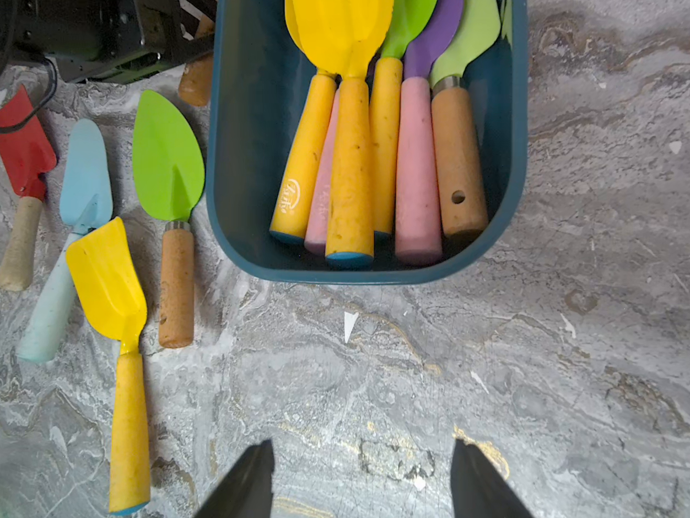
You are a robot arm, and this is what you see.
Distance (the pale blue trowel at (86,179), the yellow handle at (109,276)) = 96 mm
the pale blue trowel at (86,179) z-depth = 344 mm
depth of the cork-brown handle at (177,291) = 266 mm
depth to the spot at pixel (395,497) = 220 mm
